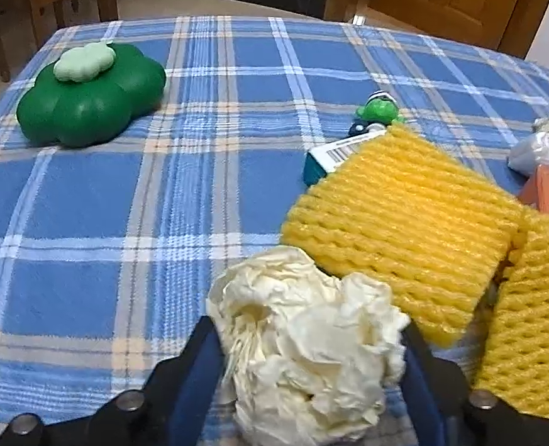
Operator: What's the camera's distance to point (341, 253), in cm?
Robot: 12.9 cm, roughly.
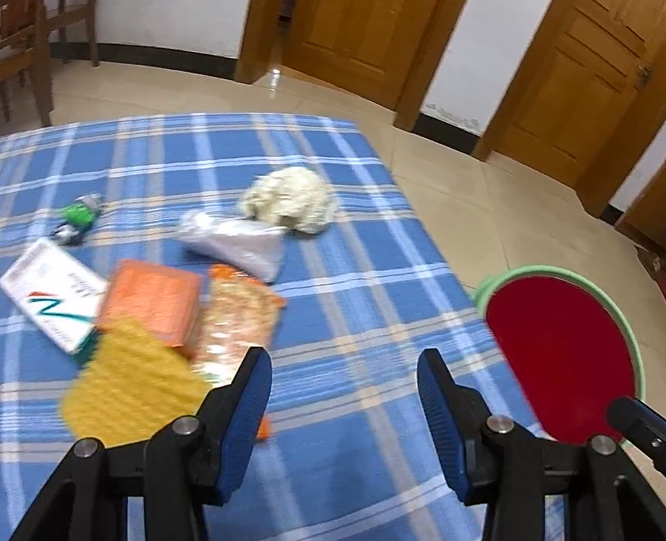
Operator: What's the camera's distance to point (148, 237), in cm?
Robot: 23.9 cm, roughly.
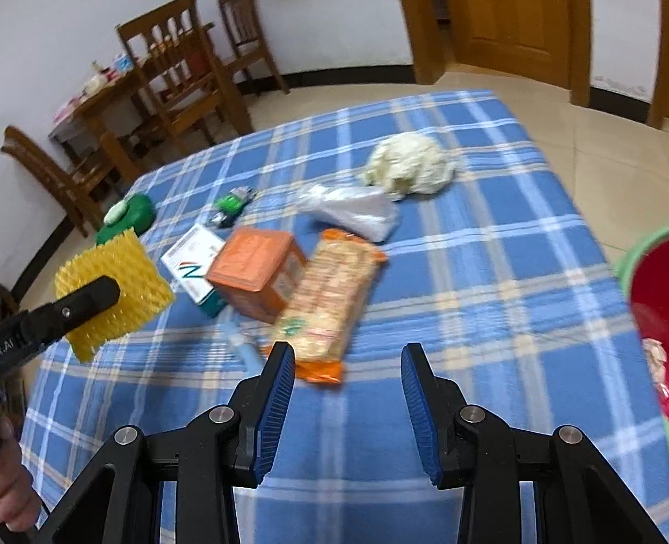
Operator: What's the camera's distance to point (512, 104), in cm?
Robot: 129.4 cm, roughly.
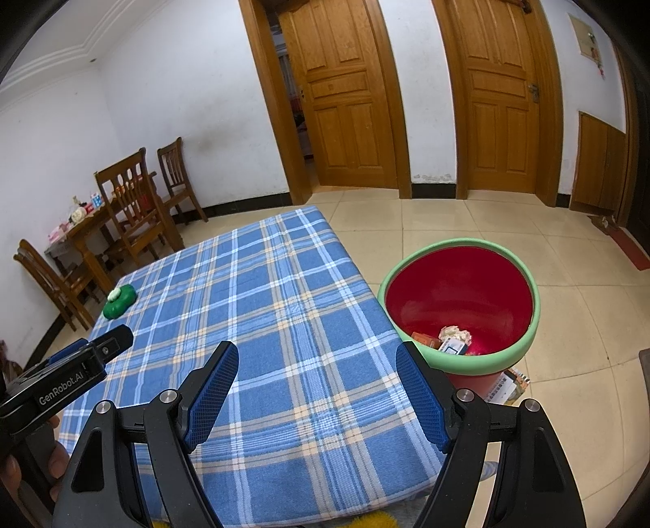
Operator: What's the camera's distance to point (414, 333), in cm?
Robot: 48.0 cm, roughly.
